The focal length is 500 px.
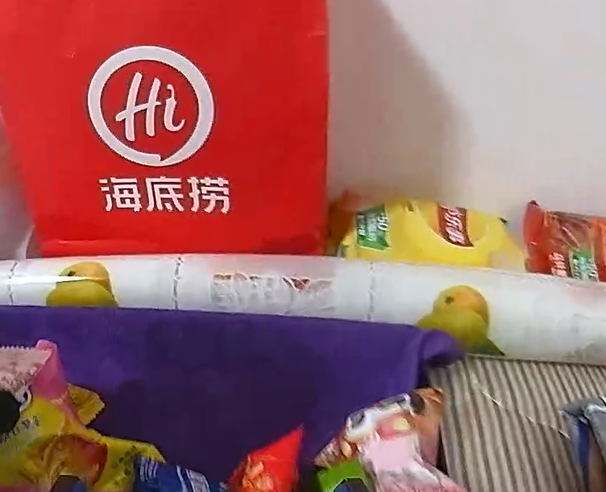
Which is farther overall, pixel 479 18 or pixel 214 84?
pixel 479 18

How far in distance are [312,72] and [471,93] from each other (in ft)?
0.594

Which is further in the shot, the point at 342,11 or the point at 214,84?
the point at 342,11

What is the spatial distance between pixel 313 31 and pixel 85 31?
139 mm

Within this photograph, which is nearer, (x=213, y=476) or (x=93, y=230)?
(x=213, y=476)

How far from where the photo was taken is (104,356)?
303 millimetres

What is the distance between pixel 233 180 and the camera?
0.329m

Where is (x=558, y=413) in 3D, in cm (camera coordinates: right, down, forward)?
(18.1, 10.2, 29.7)

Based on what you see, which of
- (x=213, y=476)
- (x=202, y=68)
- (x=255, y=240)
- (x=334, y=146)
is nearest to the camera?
(x=213, y=476)

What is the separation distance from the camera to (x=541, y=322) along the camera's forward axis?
1.022 ft

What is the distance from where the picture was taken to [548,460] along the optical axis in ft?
0.868

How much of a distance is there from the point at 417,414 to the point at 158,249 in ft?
0.743

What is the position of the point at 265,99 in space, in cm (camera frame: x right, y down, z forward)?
(-2.0, -9.2, 30.2)

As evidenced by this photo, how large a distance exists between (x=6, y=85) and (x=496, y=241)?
1.280 feet

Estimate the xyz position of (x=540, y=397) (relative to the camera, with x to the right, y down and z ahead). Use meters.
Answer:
(0.170, 0.095, 0.310)

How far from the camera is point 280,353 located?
0.303 m

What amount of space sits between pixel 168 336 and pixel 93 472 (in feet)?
0.378

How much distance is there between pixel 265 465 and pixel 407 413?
0.069 meters

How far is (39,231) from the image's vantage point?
358 mm

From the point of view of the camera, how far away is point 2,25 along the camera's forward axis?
266mm

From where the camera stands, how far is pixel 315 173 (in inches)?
12.97

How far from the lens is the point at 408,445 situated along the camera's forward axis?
0.193 m

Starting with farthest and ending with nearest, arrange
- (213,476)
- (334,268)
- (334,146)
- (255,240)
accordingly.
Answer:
(334,146)
(255,240)
(334,268)
(213,476)
